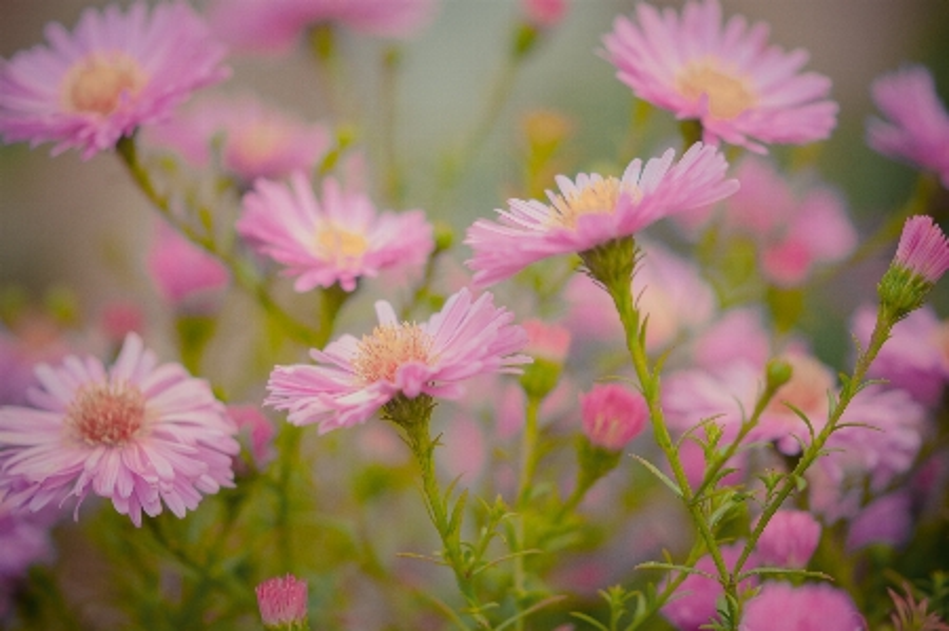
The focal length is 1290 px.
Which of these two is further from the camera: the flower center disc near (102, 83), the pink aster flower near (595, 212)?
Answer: the flower center disc
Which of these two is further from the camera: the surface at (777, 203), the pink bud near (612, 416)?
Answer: the surface at (777, 203)
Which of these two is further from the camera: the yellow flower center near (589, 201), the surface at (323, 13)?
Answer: the surface at (323, 13)
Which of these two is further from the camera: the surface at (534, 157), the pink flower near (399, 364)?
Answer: the surface at (534, 157)
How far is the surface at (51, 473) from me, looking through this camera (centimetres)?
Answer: 17.7 cm
